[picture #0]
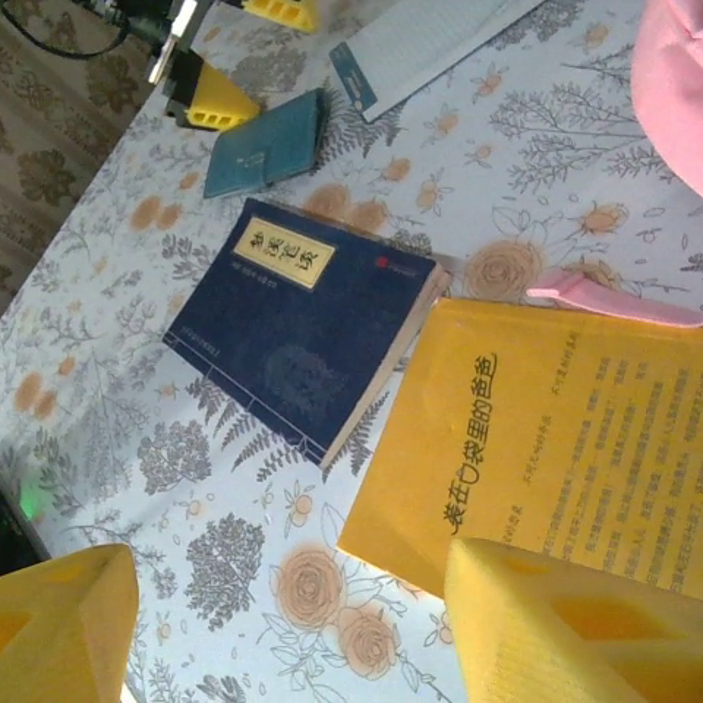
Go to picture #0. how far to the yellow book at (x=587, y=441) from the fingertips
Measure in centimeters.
18.7 cm
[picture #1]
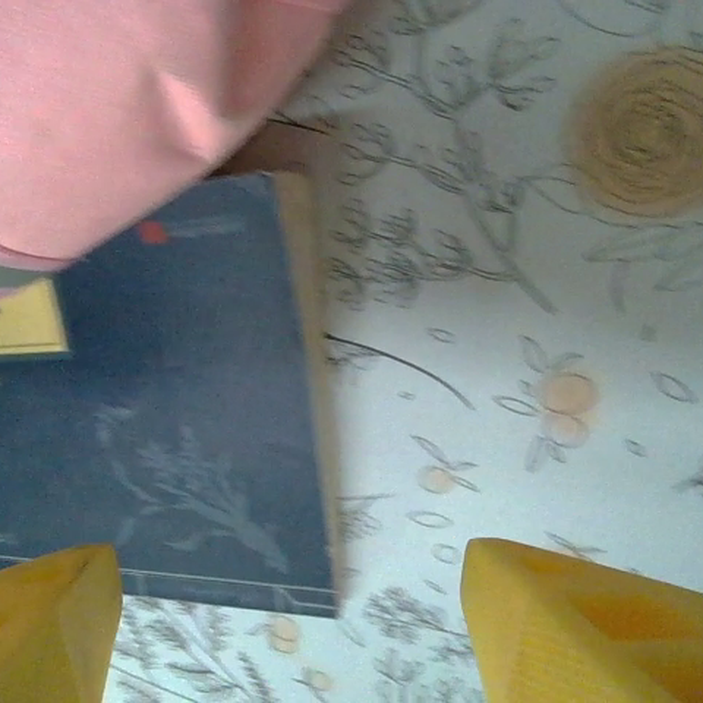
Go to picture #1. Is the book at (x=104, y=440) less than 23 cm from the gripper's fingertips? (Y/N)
Y
